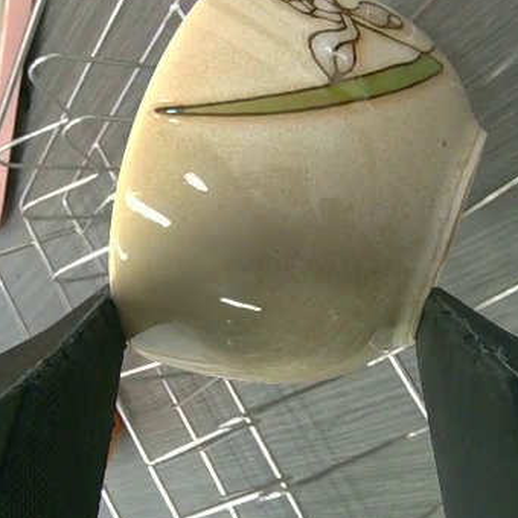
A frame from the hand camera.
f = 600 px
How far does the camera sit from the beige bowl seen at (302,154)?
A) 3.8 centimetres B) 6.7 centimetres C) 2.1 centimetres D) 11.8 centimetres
D
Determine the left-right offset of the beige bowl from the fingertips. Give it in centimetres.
right 0.5 centimetres
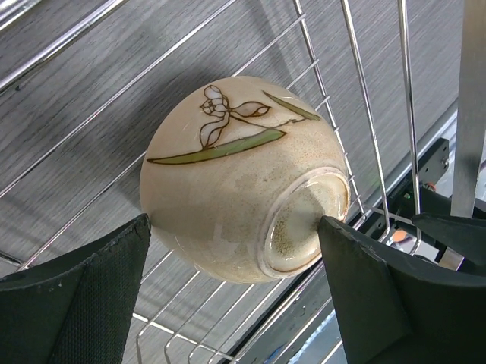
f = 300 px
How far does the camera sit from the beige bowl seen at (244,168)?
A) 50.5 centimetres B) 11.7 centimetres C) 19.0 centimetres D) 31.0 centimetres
B
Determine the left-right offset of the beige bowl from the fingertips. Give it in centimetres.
right 0.3 centimetres
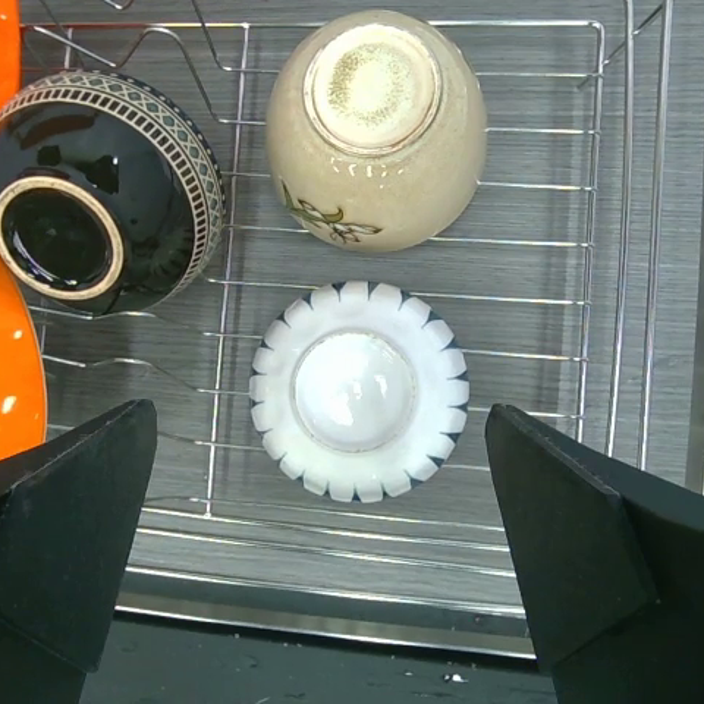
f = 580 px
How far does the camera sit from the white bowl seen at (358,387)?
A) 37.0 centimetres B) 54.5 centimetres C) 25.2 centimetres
C
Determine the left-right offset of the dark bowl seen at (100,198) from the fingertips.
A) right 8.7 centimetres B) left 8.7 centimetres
B
